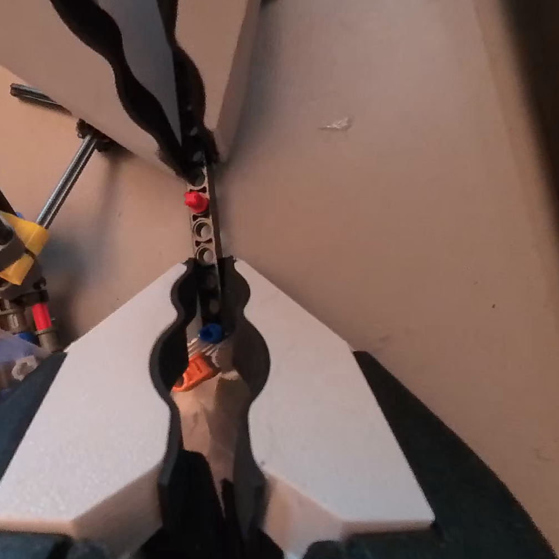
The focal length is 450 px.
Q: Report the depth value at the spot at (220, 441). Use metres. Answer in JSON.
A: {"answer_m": 0.151}
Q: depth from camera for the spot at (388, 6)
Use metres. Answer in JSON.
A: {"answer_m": 0.155}
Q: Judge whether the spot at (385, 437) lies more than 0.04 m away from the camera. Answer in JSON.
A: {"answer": true}
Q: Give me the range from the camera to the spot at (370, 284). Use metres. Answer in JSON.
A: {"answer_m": 0.154}
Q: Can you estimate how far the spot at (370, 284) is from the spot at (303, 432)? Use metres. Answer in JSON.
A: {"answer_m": 0.085}
